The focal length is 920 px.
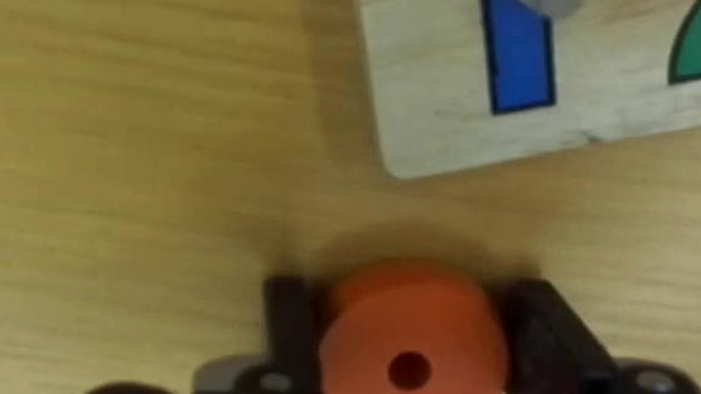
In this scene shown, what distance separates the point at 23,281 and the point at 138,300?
0.068 ft

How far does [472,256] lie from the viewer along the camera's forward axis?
0.168 meters

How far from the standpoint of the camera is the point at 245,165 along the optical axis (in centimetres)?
15.6

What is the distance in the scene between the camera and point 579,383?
138 millimetres

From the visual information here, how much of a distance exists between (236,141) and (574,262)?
6.4 centimetres

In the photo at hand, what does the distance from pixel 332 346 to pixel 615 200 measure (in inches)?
2.19

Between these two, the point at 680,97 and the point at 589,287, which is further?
the point at 589,287

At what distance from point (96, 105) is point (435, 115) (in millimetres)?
55

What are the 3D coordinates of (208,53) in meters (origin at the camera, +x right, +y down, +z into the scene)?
(-0.023, -0.023, 0.148)

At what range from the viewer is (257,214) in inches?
6.28

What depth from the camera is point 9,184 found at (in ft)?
0.500

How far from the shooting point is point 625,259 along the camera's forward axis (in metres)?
0.171

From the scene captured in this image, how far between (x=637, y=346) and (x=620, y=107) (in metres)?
0.051

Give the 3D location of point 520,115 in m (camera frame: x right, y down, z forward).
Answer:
(0.026, -0.013, 0.151)

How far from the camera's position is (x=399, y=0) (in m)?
0.141

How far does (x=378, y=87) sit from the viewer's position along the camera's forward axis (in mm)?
146

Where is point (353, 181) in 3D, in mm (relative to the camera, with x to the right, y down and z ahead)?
(0, -3, 159)

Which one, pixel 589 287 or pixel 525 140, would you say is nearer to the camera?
pixel 525 140

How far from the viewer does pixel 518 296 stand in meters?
0.164
